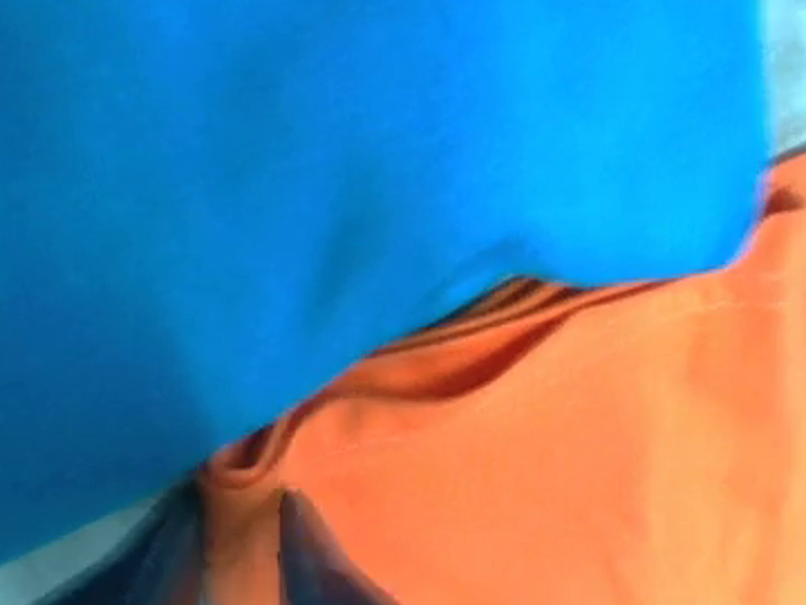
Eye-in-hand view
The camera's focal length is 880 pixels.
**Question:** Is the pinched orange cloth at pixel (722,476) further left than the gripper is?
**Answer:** nope

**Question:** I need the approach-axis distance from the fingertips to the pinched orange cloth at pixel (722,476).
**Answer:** 3.5 centimetres

